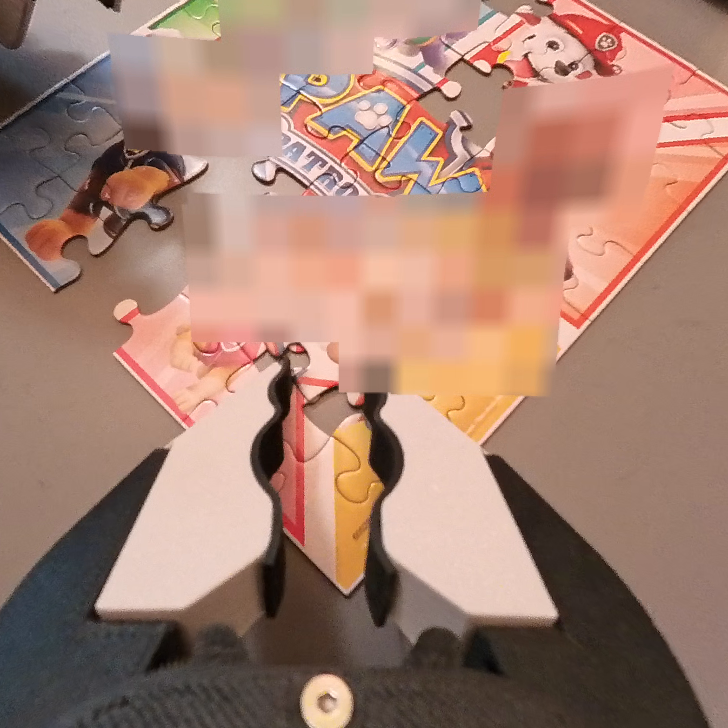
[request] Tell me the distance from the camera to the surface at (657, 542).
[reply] 14.4 cm.
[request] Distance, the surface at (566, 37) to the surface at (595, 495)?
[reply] 20.5 cm.
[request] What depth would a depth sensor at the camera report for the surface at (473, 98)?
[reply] 20.7 cm.
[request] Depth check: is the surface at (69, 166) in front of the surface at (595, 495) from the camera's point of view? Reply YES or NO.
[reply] NO.
